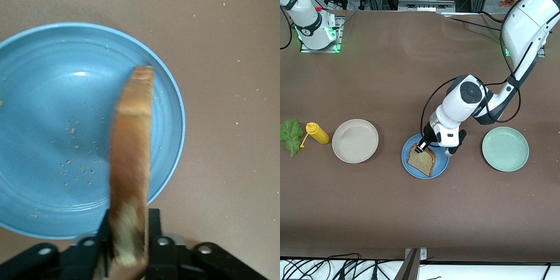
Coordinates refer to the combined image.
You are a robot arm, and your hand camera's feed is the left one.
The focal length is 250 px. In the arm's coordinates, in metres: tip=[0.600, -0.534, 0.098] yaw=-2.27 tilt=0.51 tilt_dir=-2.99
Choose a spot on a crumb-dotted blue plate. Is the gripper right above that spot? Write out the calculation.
Crumb-dotted blue plate: at (19, 121)
Going straight down, the gripper lands at: (100, 157)
Offset right in the picture ≈ -0.064 m
Offset up in the picture ≈ 0.050 m
Picture right, in the arm's axes = (cos(yaw), sin(yaw)) = (cos(-2.27), sin(-2.27)) = (-0.644, -0.765)
Picture up, in the arm's axes = (-sin(yaw), cos(yaw)) = (0.765, -0.644)
Move = offset right × picture right + offset up × picture up = -0.064 × (-0.644, -0.765) + 0.050 × (0.765, -0.644) = (0.079, 0.017) m
Target = tip + move = (0.600, -0.534) + (0.079, 0.017) = (0.679, -0.517) m
Distance to move = √(0.079² + 0.017²) = 0.081 m
Lined up (within 0.02 m)? 0.081 ≥ 0.02, so no
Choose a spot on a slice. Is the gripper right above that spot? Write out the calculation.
Slice: at (132, 165)
Going straight down, the gripper lands at: (100, 157)
Offset right in the picture ≈ -0.007 m (as if seen from straight overhead; perspective puts the point's pixel right of the landing spot)
Offset up in the picture ≈ 0.062 m (as if seen from straight overhead; perspective puts the point's pixel below the landing spot)
Picture right, in the arm's axes = (cos(yaw), sin(yaw)) = (cos(-2.27), sin(-2.27)) = (-0.644, -0.765)
Picture up, in the arm's axes = (-sin(yaw), cos(yaw)) = (0.765, -0.644)
Move = offset right × picture right + offset up × picture up = -0.007 × (-0.644, -0.765) + 0.062 × (0.765, -0.644) = (0.052, -0.035) m
Target = tip + move = (0.600, -0.534) + (0.052, -0.035) = (0.652, -0.569) m
Distance to move = √(0.052² + (-0.035)²) = 0.063 m
Lined up (within 0.02 m)? 0.063 ≥ 0.02, so no
